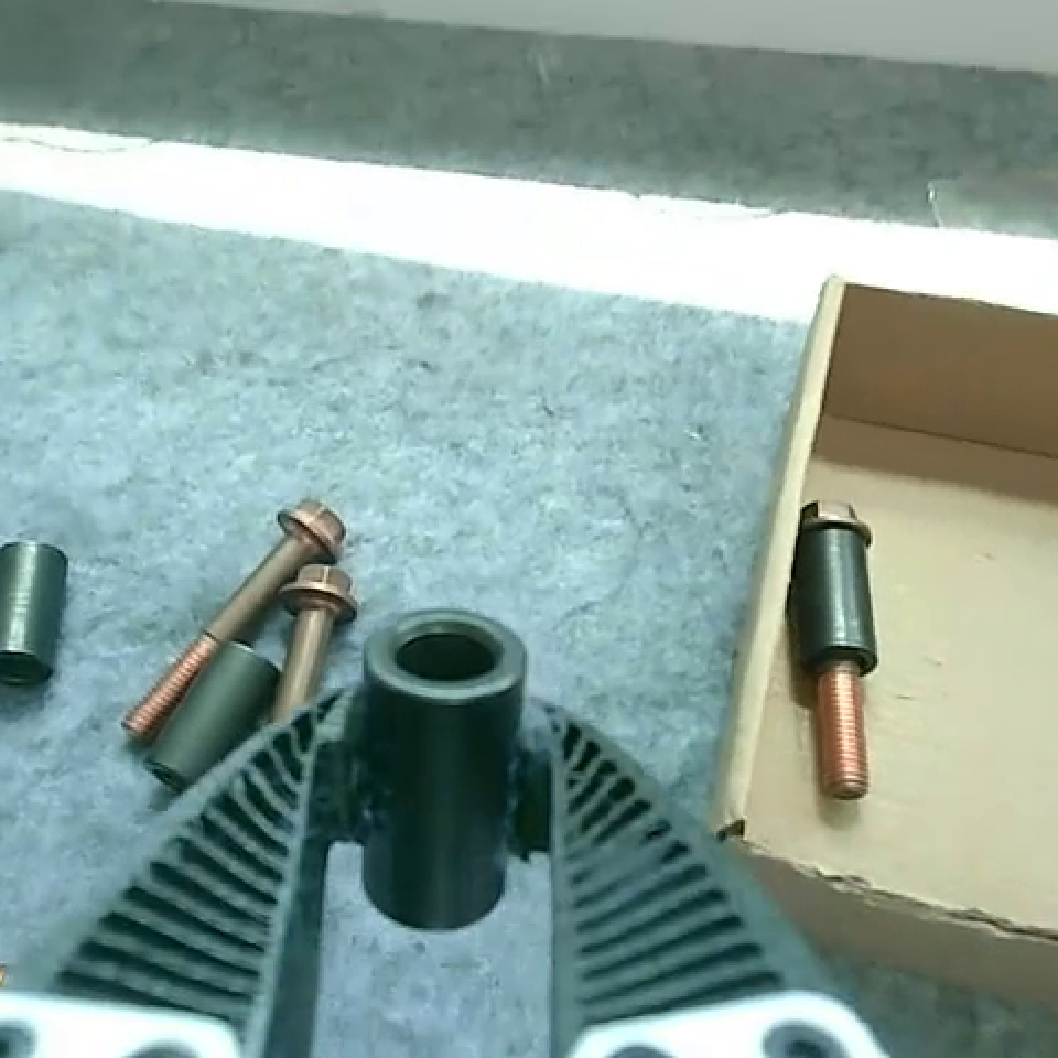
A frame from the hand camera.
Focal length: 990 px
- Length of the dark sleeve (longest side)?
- 0.04 m.
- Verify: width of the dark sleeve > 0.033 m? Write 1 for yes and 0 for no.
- 0
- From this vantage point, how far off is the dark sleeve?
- 0.11 m.
